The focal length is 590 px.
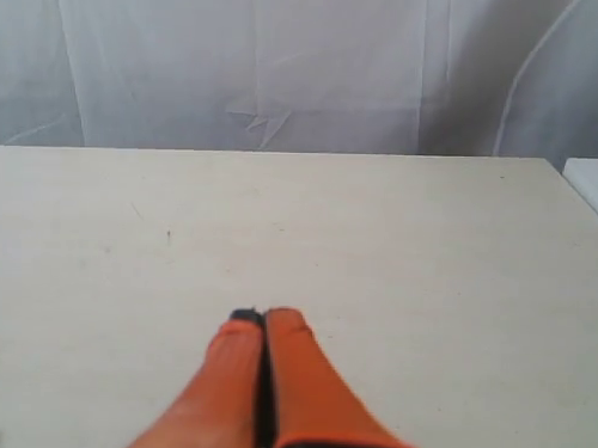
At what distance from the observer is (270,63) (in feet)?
2.465

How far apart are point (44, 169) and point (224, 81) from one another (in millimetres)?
254

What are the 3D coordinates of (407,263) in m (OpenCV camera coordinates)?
(0.097, 0.035, 0.538)

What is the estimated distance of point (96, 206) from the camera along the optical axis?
1.930 feet

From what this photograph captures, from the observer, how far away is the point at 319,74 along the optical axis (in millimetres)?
760

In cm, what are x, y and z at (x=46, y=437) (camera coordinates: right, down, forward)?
(-15.7, 13.2, 36.7)

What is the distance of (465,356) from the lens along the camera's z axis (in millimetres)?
448

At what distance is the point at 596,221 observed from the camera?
2.026ft

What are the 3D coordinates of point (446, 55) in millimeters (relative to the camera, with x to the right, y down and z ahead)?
(187, -214, 752)

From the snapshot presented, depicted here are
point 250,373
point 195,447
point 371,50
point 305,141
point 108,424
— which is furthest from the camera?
point 305,141

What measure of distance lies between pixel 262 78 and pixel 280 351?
2.290ft

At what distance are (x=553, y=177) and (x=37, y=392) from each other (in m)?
0.578

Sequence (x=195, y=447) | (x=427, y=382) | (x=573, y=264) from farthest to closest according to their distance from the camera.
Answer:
(x=573, y=264), (x=427, y=382), (x=195, y=447)

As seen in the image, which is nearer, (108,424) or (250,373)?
(250,373)

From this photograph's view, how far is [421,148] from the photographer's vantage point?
82.6 centimetres

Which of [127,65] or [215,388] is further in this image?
[127,65]

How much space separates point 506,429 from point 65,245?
387 millimetres

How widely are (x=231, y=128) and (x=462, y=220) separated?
1.139ft

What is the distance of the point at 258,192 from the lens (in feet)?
2.054

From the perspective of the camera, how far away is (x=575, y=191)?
668 mm

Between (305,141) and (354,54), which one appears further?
(305,141)

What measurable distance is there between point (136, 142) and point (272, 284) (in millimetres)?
409

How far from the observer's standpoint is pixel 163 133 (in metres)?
0.805
